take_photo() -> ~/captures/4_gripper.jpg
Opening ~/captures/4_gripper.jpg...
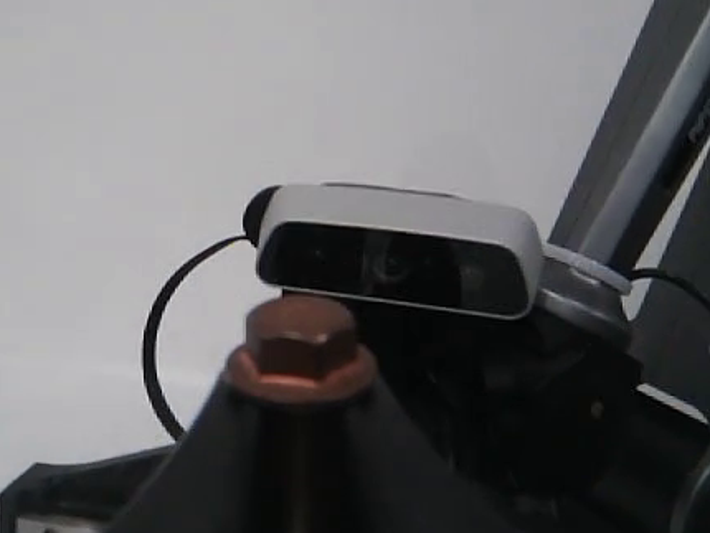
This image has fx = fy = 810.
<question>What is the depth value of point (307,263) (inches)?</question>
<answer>About 7.9in.</answer>
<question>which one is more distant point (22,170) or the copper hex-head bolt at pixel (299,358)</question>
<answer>Point (22,170).</answer>
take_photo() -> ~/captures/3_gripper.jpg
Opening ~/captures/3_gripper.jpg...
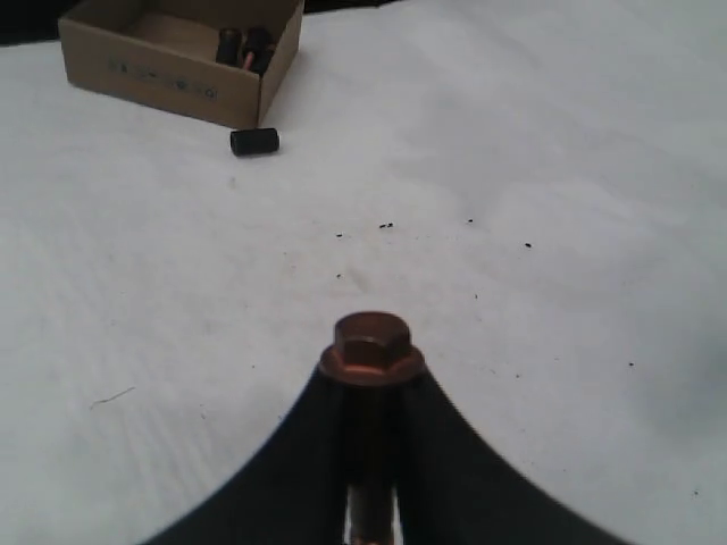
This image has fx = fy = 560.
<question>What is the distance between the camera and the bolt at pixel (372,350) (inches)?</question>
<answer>About 3.9in.</answer>
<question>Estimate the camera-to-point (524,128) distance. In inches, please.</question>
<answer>About 20.1in.</answer>
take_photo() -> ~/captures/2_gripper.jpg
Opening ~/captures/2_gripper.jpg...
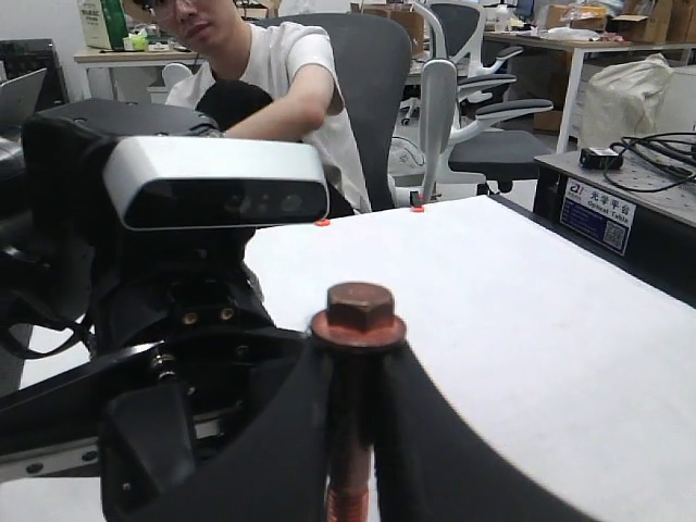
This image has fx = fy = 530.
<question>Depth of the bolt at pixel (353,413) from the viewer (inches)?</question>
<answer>About 4.1in.</answer>
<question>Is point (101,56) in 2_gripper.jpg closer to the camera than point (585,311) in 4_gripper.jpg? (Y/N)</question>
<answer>N.</answer>
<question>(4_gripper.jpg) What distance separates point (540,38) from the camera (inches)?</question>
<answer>About 25.6in.</answer>
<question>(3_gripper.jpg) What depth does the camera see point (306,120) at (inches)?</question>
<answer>About 17.9in.</answer>
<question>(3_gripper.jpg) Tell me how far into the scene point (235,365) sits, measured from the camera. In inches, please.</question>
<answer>About 11.5in.</answer>
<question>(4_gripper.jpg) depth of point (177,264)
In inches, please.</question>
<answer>About 26.7in.</answer>
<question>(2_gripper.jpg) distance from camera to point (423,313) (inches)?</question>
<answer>About 20.3in.</answer>
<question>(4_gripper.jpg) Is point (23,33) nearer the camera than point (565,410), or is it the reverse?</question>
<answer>Point (565,410).</answer>
